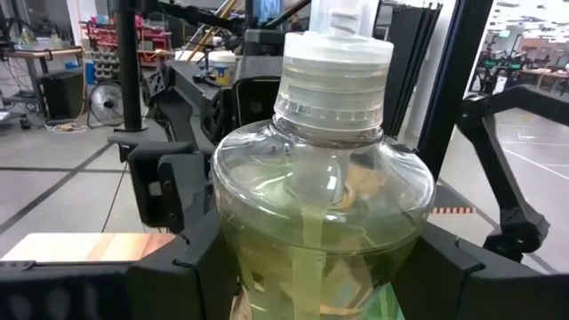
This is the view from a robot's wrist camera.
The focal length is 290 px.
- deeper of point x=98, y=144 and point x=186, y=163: point x=98, y=144
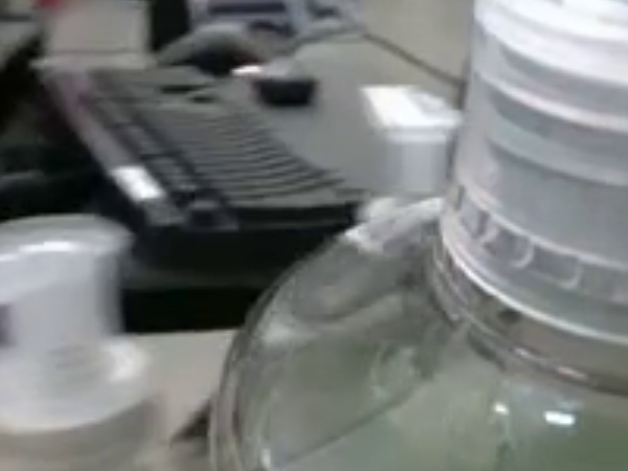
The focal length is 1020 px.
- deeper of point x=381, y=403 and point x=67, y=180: point x=67, y=180
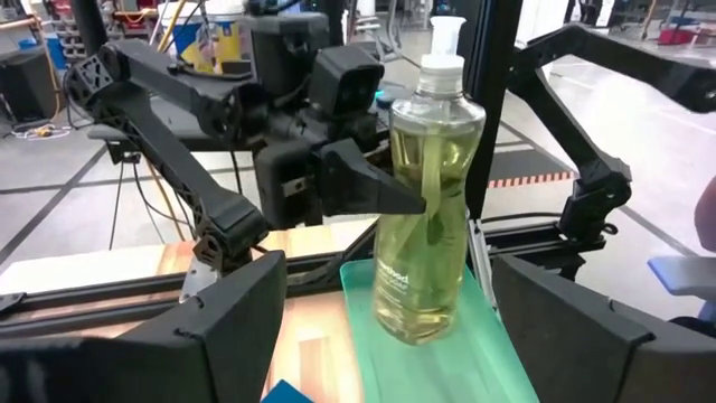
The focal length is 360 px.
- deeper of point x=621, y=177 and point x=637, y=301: point x=637, y=301
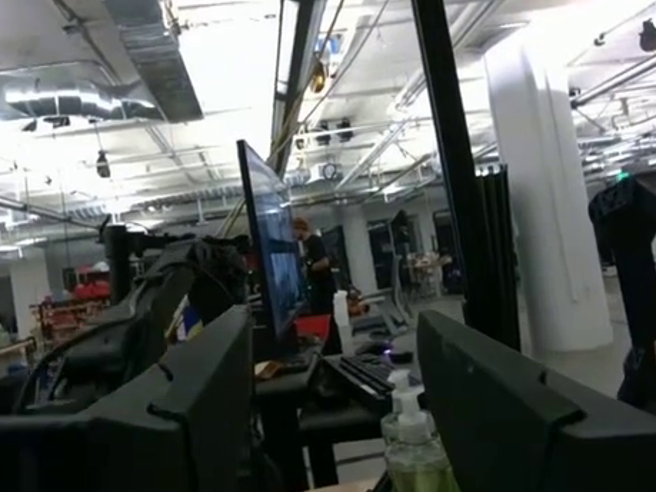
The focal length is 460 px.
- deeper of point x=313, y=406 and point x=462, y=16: point x=462, y=16
